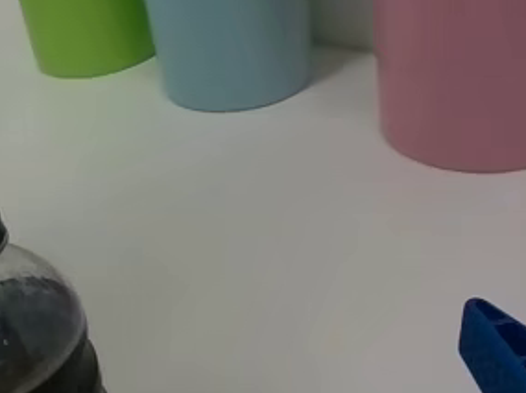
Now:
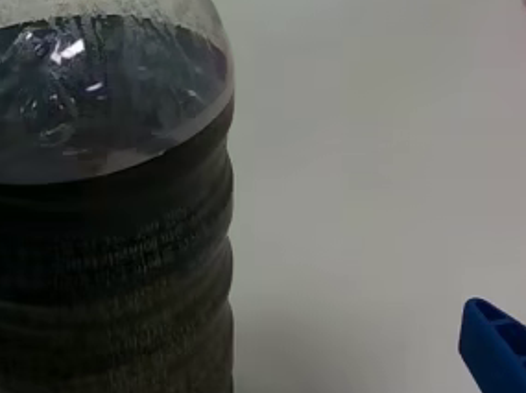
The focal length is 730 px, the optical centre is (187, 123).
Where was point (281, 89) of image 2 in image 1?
[185, 241]
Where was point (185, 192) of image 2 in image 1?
out of view
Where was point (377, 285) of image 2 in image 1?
out of view
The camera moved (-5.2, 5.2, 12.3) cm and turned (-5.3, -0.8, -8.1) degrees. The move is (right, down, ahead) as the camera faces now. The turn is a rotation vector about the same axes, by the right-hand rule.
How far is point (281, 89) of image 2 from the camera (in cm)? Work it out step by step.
Same point in image 1: (185, 241)
Lens distortion: small
Corrected for the turn = (185, 241) rotated by (5.3, 0.8, 8.1) degrees = (183, 172)
Disparity in x = 183 - 281 = -98 px
Pixels from centre = 183 - 187 = -4 px
Depth = (focal length · move right - pixels from centre · move ahead) / disparity = (730 · (-5.2) - (-4) · 12.3) / (-98) = (-3796 - (-49.2)) / (-98) = -3746.8 / (-98) = 38.2 cm
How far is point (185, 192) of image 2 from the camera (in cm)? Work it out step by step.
Same point in image 1: out of view, so can't triangulate
Depth ≈ 13.9 cm
